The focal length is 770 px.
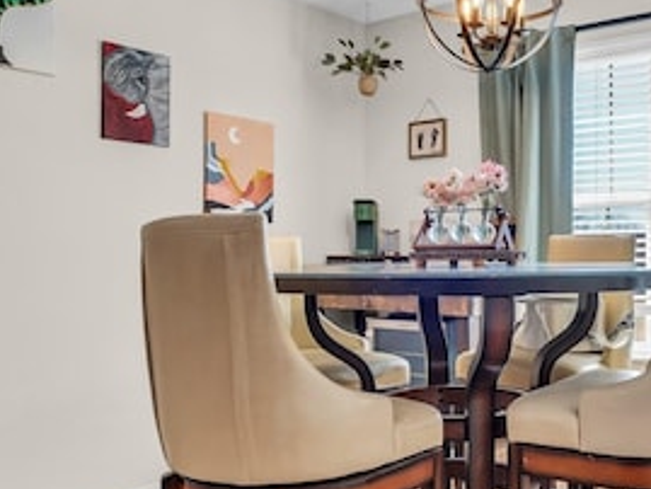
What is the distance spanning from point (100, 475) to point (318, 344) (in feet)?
4.22

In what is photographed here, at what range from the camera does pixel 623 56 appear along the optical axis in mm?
3460

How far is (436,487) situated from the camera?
5.45 ft

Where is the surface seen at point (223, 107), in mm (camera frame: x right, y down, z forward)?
(-475, -675, 3956)

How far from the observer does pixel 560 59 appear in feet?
11.7

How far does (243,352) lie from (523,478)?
71cm

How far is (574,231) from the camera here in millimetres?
3591

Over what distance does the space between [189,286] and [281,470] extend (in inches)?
15.0

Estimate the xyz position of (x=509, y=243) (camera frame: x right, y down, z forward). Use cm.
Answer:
(57, 0, 230)

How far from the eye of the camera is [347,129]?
4575mm

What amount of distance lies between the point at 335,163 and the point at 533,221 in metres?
1.37

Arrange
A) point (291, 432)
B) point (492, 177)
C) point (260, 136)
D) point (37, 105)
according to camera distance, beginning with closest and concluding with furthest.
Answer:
1. point (291, 432)
2. point (492, 177)
3. point (37, 105)
4. point (260, 136)

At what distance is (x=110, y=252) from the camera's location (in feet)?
11.6

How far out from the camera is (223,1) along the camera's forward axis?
3968mm

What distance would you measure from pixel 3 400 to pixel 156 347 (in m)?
1.90

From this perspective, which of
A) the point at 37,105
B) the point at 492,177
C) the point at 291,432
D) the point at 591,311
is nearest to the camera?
the point at 291,432

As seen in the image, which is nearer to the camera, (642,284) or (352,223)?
(642,284)

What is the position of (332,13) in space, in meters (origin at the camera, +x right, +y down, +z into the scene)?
(0.06, -1.33, 4.50)

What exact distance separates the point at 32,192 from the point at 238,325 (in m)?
2.13

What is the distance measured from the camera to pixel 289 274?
187 cm

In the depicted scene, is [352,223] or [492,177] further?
[352,223]

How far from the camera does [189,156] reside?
3.82 metres
